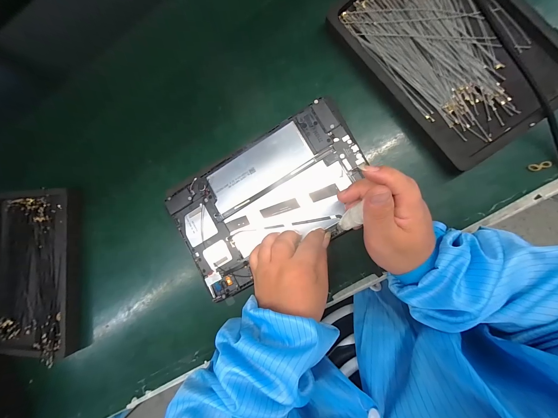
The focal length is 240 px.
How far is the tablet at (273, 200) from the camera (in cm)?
28.7
